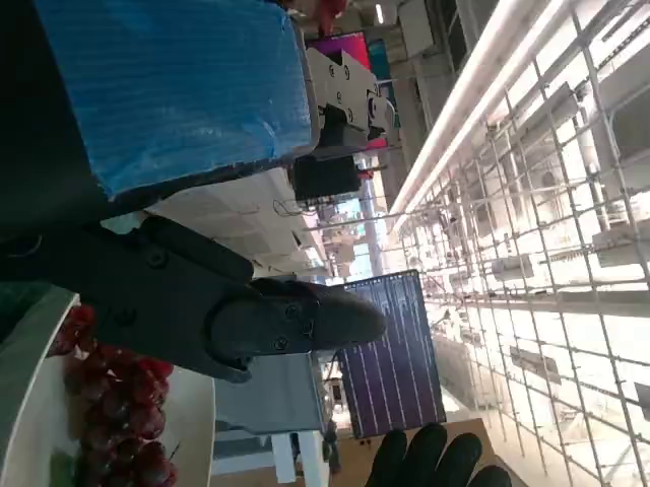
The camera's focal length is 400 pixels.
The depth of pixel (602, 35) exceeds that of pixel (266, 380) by 152 cm.
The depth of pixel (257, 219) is 258 cm.
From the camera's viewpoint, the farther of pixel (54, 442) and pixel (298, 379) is pixel (298, 379).
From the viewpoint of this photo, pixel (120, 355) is 30 cm away.
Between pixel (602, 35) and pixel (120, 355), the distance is 358 cm.
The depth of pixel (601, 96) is 285 cm.
